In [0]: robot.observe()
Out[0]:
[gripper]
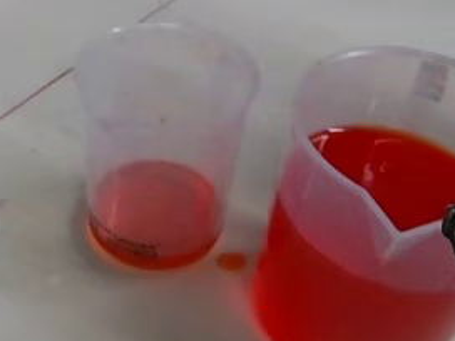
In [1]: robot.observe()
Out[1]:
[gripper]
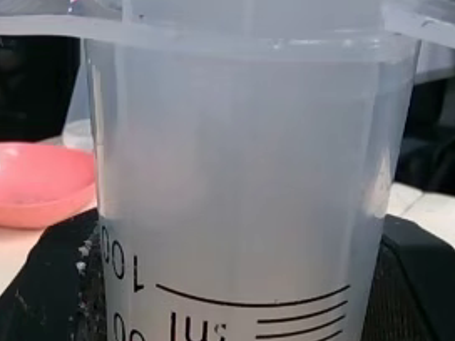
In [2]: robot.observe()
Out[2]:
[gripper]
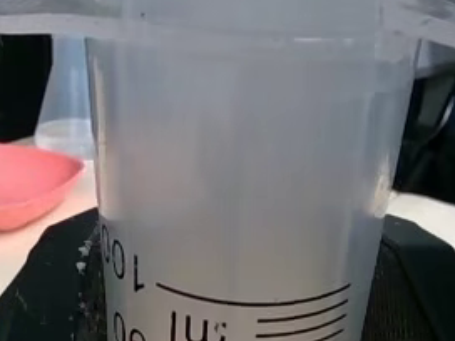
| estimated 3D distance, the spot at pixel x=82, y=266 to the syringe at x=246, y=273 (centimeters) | 2.0 |
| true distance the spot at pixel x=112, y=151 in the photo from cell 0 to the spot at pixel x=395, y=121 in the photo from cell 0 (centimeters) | 12.0 |
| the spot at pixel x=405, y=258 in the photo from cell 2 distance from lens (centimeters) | 7.9 |
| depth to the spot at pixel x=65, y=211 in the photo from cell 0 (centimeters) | 32.2 |
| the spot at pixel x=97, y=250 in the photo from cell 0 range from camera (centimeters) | 30.9 |
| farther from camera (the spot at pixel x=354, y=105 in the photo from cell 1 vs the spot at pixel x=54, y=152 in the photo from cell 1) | spot at pixel x=54, y=152 in the photo from cell 1 |
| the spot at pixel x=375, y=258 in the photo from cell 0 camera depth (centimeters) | 22.2 |
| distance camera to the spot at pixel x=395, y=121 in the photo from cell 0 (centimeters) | 28.8 |
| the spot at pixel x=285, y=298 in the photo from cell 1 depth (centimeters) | 7.1 |
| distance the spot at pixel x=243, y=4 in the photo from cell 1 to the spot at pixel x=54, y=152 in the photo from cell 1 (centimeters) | 57.7 |
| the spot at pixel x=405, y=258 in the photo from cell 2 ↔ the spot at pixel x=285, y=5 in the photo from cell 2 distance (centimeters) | 3.3 |
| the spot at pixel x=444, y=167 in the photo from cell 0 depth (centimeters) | 27.0 |
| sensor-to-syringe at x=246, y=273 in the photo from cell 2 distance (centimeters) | 6.9 |
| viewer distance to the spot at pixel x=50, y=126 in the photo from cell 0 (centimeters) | 36.5 |
